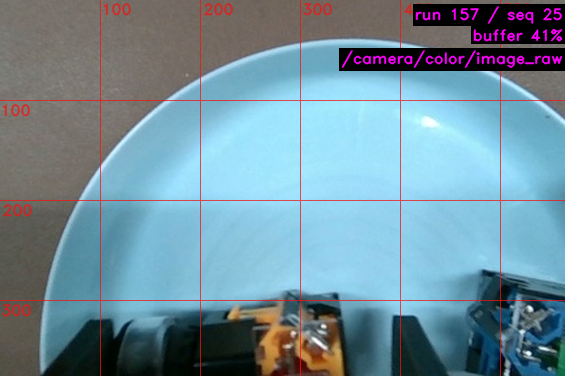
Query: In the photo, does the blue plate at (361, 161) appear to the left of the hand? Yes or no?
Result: no
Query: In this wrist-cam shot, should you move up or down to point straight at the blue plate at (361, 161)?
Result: up
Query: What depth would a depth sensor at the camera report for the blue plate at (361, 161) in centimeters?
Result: 16.4 centimeters
